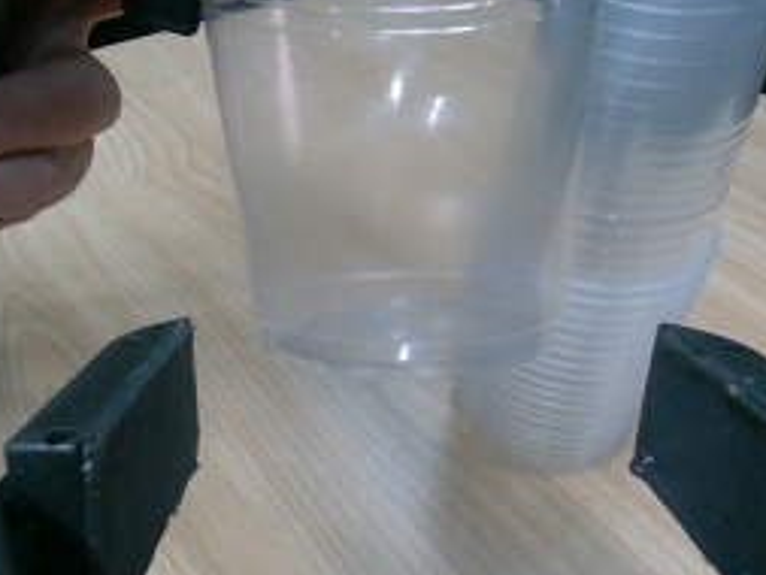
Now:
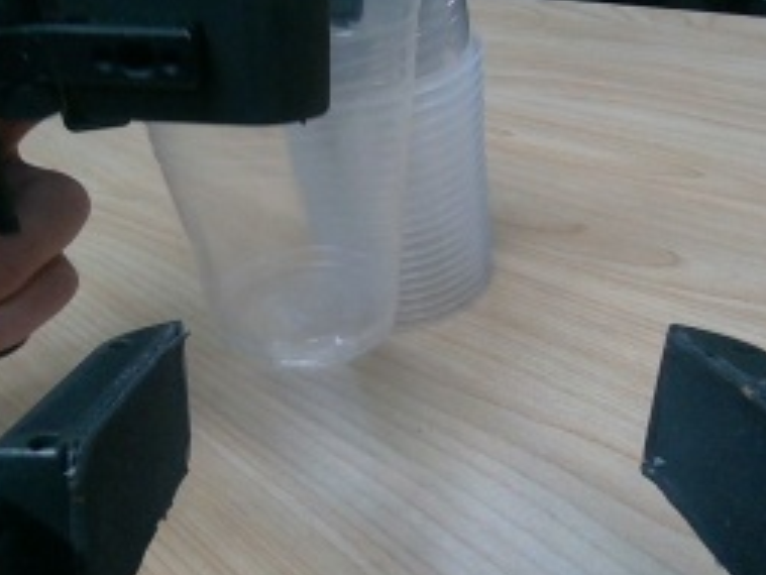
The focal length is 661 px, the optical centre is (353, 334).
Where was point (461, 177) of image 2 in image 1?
[648, 361]
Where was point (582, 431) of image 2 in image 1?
out of view
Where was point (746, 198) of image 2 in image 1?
out of view
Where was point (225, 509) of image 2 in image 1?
out of view
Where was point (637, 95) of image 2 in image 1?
out of view
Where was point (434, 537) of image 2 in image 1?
out of view
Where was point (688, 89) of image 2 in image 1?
out of view
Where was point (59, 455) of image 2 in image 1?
on the gripper
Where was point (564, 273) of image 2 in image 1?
hidden
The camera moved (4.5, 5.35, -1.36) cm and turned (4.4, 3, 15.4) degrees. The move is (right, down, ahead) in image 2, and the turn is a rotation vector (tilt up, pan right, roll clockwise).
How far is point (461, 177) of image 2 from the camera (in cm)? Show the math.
Match in image 1: (648, 361)
Lens distortion: small
Without the rotation = (648, 361) rotated by (-4.4, -3, -15.4) degrees = (612, 337)
Parallax in y = 337 - 177 = 160 px
Pixels from centre = 337 - 334 = 3 px
Depth = (focal length * move down - pixels from centre * move ahead) / parallax = (661 * 5.35 - 3 * (-1.36)) / 160 = (3536.35 - (-4.08)) / 160 = 3540.43 / 160 = 22.1 cm
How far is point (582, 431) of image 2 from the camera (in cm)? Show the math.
Match in image 1: out of view, so can't triangulate
Depth by eye ≈ 20.8 cm
